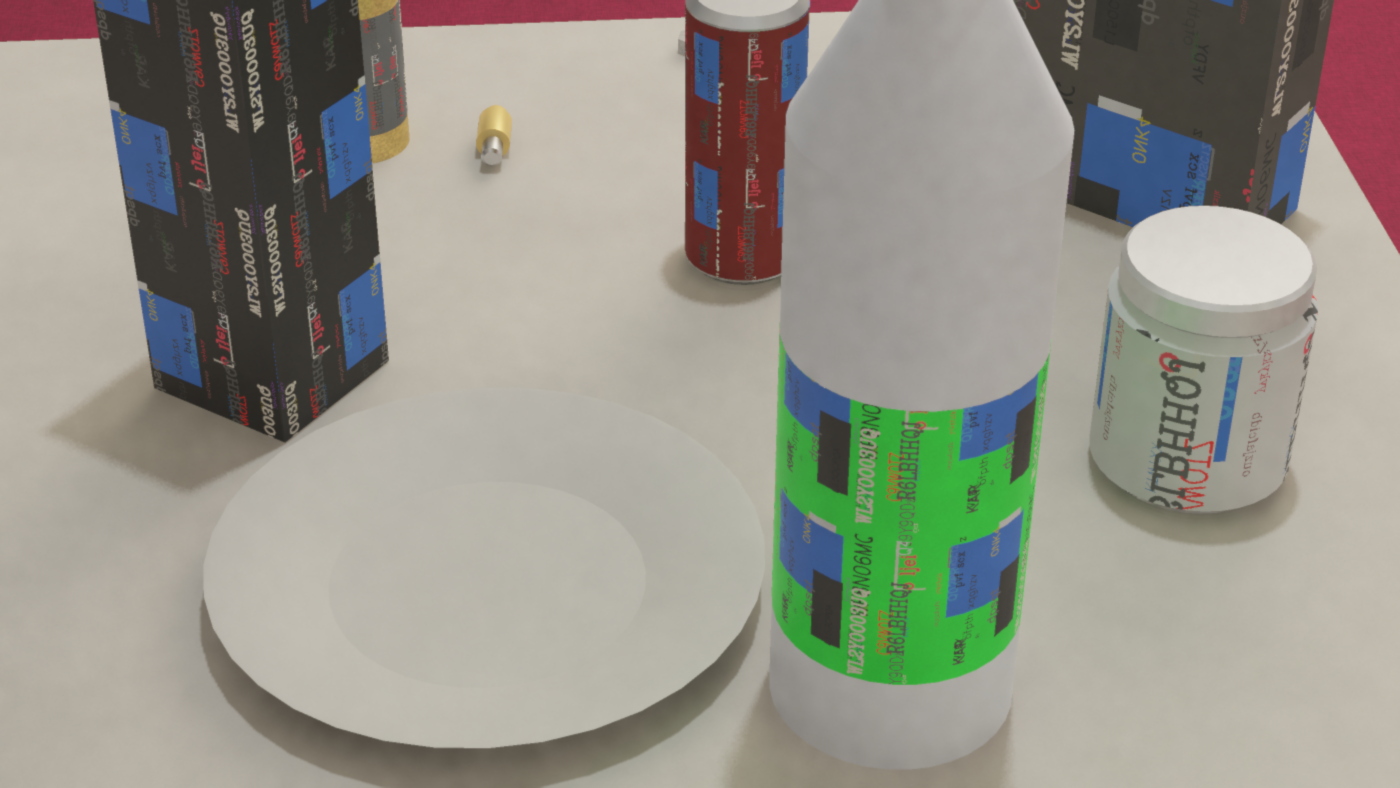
Estimate how far from the lens the jar at pixel x=1203, y=359 is. 91.0 centimeters.
Which one is farther, camera-wise: the plug at pixel x=493, y=134 or the plate at pixel x=484, y=567? The plug.
camera to the spot at pixel x=925, y=758 longer than camera to the spot at pixel x=1195, y=96? No.
I need to know which is nearer the camera, the spot at pixel x=1325, y=77 or the spot at pixel x=1237, y=97. The spot at pixel x=1237, y=97.
How far does the can at pixel x=739, y=131 sit from the jar at pixel x=1203, y=359? 23.7 centimeters.
How much distance lies between the plate at pixel x=484, y=567 and the plug at pixel x=493, y=134, point to point? 31.3 centimeters.
What's the depth of the can at pixel x=739, y=131 in this frame? 104.0 centimeters.
